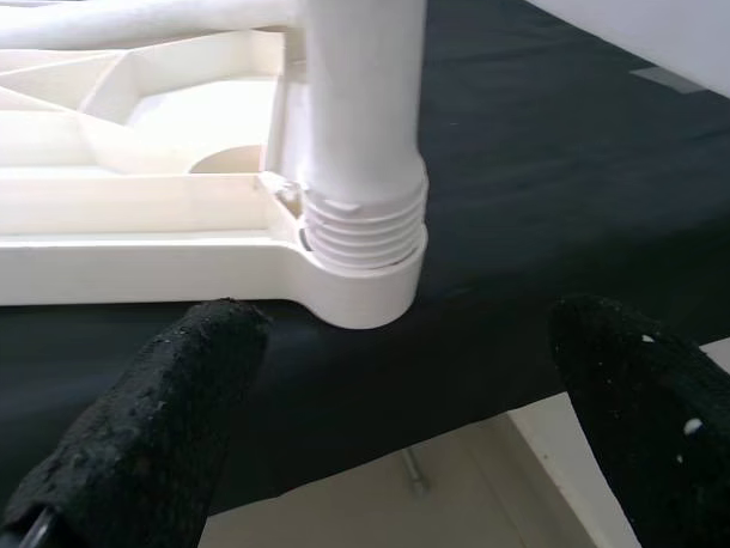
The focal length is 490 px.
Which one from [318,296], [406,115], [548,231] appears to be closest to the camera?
[406,115]

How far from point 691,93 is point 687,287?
219 mm

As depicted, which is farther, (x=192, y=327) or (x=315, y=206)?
(x=315, y=206)

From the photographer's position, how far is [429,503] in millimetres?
782

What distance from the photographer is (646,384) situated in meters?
0.070

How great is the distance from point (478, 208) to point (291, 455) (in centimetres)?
17.0

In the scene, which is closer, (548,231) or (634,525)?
(634,525)

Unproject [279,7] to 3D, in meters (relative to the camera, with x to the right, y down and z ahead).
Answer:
(-0.059, -0.183, 0.333)

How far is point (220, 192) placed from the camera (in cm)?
20.3

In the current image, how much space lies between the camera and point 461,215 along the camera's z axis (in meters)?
0.280

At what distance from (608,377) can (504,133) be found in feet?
1.006

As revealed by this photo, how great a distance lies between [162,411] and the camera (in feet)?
0.207

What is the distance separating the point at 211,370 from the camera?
3.07 inches

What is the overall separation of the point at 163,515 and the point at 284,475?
0.617 ft

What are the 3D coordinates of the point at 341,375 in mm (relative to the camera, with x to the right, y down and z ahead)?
(-11, 46, 222)

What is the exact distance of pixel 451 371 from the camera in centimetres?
25.3

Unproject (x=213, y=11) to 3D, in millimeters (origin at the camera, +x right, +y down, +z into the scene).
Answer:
(-104, -180, 332)

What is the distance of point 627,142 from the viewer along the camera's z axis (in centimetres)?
35.1

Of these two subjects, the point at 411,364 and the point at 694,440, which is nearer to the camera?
the point at 694,440

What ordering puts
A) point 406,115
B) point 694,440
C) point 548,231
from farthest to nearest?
point 548,231
point 406,115
point 694,440

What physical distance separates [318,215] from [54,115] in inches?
6.51

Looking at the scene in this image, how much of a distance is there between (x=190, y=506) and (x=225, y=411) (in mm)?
17

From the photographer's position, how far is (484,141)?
13.59 inches
